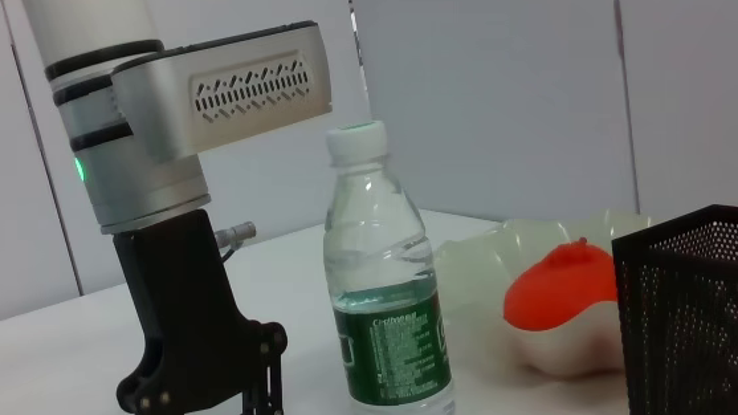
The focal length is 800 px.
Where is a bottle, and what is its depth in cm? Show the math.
Pixel: (376, 251)
Edge pixels: (330, 293), (435, 277)
Apparent span = √((435 - 330)² + (293 - 277)²) = 106 px
Actual span ≈ 5.7 cm
Depth = focal length × actual span / apparent span = 800 × 5.7 / 106 = 43.0 cm
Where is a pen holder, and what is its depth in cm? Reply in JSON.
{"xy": [677, 265], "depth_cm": 34.2}
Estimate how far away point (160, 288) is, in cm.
36.6
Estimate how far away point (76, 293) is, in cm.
90.0
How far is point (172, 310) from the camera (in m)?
0.370
